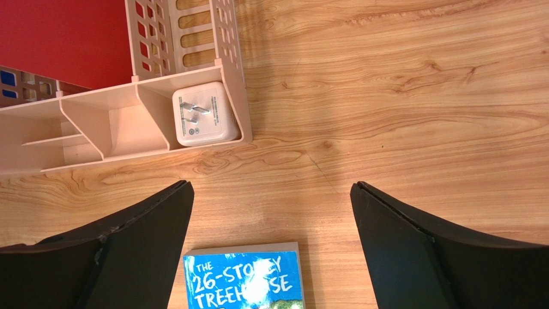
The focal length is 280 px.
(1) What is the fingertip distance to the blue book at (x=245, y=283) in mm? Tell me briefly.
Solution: My estimate: 190 millimeters.
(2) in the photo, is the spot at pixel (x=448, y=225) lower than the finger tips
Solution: Yes.
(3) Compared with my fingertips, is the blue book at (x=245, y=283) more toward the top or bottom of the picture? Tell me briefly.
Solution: The blue book at (x=245, y=283) is closer to the bottom edge than the fingertips.
